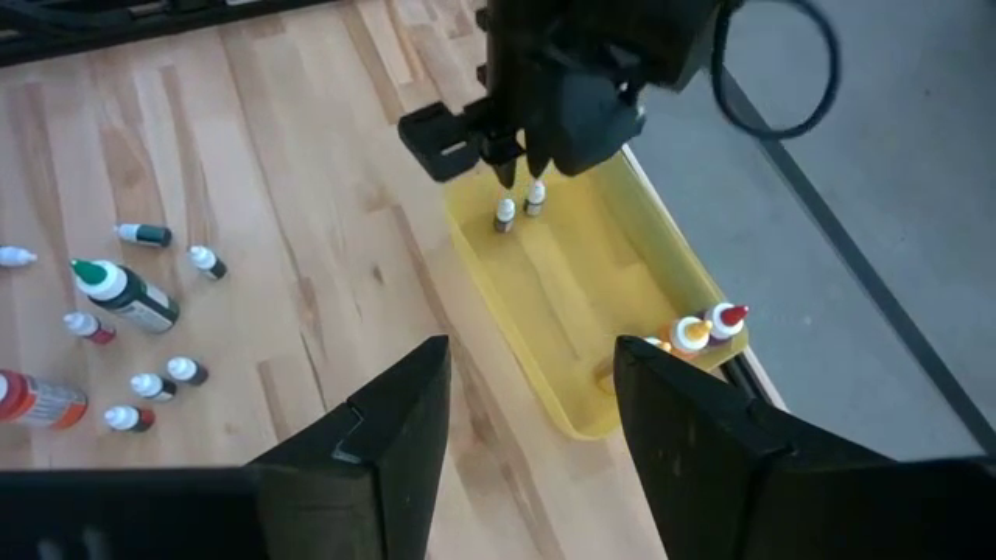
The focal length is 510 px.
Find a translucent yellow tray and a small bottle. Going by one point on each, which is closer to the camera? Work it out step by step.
Translucent yellow tray: at (593, 274), depth ≈ 52.2 cm
Small bottle: at (84, 325), depth ≈ 41.3 cm
Depths: 41.3 < 52.2
Closer to the camera: small bottle
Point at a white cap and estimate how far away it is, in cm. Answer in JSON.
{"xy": [122, 414], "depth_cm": 38.8}
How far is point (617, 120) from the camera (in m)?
0.309
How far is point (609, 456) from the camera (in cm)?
45.5
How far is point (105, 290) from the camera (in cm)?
37.1
